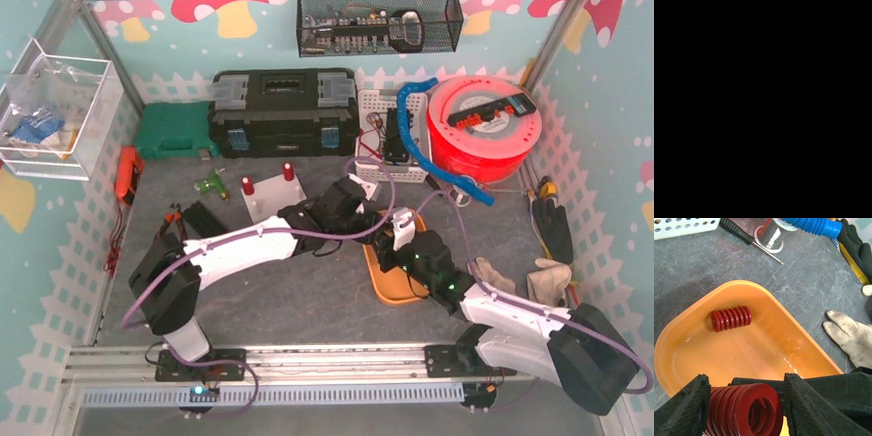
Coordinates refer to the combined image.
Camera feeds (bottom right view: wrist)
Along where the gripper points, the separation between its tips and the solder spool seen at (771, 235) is 291 millimeters.
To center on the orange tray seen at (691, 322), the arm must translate left.
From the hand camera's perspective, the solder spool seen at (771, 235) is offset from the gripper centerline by 87 millimeters up.
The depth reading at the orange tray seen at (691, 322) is 222 millimeters.
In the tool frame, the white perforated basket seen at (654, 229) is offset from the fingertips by 135 millimeters left, 91 millimeters up and 211 millimeters forward.
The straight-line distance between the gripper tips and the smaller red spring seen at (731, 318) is 154 millimeters.
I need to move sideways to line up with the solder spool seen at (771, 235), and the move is 40 millimeters right.
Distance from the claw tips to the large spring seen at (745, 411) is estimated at 17 millimeters.
